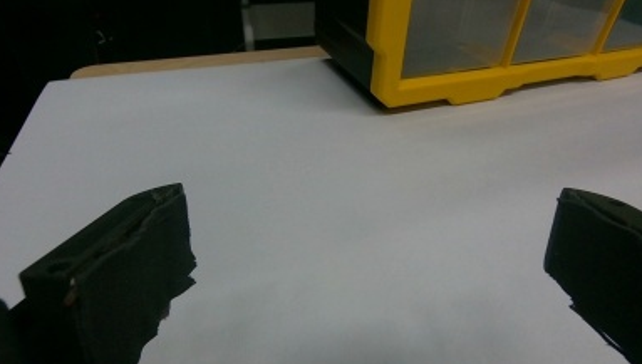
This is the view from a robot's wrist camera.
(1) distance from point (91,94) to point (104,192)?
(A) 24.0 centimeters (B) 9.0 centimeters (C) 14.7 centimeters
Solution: C
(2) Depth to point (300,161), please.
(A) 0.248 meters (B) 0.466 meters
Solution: A
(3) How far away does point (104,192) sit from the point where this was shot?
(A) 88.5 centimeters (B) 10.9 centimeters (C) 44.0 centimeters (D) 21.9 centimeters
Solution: D
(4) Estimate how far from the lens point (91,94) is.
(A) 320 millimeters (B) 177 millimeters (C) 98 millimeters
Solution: A
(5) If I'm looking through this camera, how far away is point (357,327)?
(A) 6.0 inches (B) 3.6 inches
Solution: A
